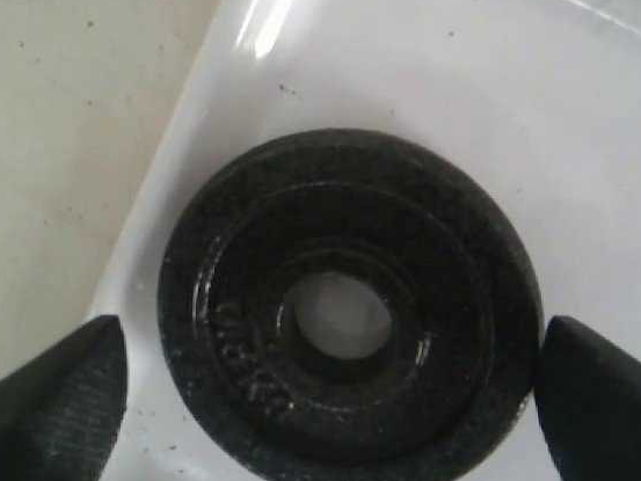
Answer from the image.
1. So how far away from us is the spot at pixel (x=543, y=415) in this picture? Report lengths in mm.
The camera is 120 mm from the spot at pixel (x=543, y=415).
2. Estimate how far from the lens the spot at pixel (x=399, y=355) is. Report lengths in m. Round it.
Around 0.12 m.
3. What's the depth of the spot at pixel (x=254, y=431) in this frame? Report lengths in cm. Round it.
It's about 13 cm away.
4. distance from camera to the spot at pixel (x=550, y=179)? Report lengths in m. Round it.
I'd estimate 0.12 m.
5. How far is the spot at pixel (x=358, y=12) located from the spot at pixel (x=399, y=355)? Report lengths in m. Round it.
Just about 0.08 m.
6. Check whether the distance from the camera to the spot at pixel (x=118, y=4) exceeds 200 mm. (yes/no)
no
